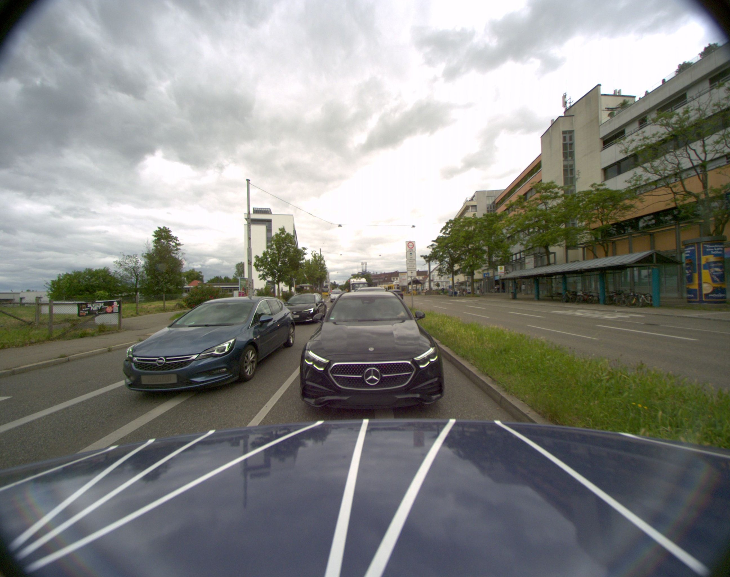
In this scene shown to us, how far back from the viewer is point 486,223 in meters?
42.1

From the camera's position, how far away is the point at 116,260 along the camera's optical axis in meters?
43.8

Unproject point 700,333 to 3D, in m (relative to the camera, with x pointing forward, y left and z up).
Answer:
(9.83, -12.80, -1.60)

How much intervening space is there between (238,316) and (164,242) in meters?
59.6

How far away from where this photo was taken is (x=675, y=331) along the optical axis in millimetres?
10238

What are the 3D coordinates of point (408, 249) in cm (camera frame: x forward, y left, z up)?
(1438, -235, 234)

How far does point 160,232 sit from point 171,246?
15.4 feet

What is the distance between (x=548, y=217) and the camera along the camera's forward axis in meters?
26.2

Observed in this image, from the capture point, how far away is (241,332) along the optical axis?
4607mm

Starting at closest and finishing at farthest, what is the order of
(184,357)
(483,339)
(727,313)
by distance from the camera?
1. (184,357)
2. (483,339)
3. (727,313)

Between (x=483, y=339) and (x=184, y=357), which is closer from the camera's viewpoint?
(x=184, y=357)

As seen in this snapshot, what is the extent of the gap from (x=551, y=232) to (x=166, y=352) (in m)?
31.0

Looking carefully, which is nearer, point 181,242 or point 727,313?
point 727,313

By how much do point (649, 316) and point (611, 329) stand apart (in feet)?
22.6

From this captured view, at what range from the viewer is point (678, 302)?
62.4 ft

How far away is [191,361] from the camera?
3.70m

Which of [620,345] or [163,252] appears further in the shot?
[163,252]

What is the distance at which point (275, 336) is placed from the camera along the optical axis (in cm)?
581

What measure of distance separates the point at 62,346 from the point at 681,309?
30.0m

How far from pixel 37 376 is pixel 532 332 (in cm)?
1420

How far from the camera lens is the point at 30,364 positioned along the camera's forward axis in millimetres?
6156

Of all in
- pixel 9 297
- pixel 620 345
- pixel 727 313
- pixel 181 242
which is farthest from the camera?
pixel 181 242

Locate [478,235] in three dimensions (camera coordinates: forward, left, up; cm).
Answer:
(3632, -1588, 787)
